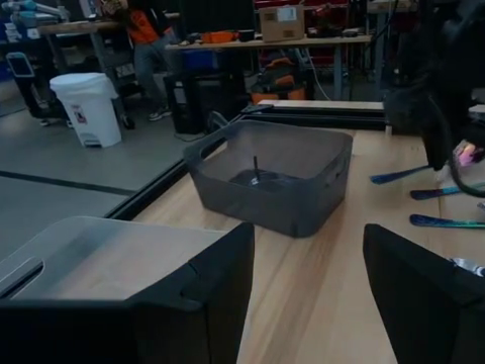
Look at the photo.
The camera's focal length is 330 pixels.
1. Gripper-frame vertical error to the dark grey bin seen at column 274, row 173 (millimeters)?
down by 106 millimetres
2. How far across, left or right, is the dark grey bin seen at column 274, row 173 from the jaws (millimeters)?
left by 29 millimetres
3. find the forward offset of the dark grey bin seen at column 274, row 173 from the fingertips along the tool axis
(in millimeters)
~405 millimetres
